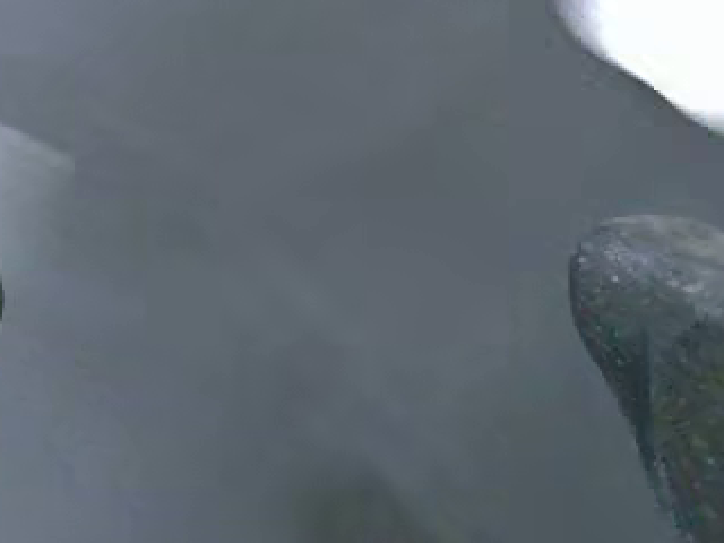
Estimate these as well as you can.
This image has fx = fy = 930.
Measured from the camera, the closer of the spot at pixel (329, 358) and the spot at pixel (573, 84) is the spot at pixel (329, 358).
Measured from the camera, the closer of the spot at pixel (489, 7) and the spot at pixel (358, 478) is the spot at pixel (358, 478).
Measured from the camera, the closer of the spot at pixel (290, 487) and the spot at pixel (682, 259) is the spot at pixel (682, 259).
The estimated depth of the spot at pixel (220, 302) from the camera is 0.187 m.
